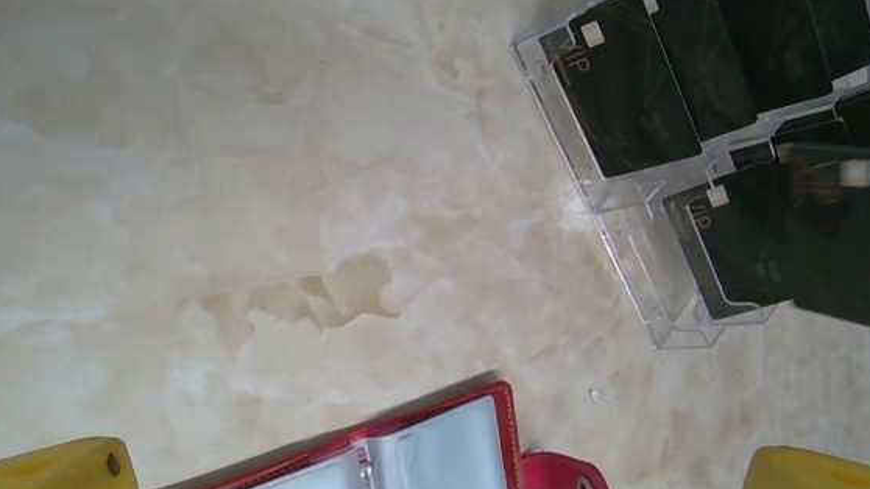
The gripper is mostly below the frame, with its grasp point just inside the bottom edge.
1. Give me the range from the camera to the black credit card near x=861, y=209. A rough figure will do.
It's 0.26 metres away.
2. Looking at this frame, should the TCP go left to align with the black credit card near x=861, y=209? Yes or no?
No.
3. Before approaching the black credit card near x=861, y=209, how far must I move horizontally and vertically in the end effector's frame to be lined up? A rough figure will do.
The gripper should go 0.18 metres to the right and 0.03 metres down.
